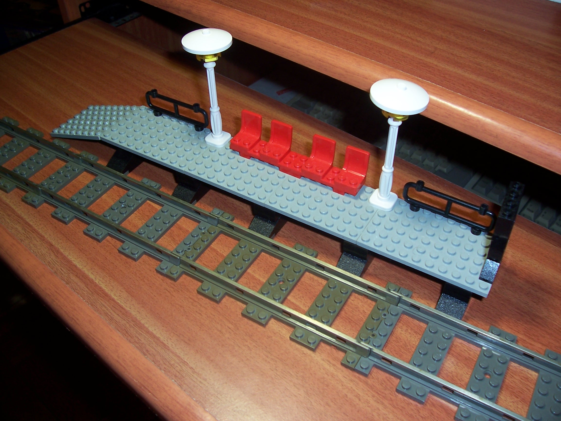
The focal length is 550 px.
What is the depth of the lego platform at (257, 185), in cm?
38.4
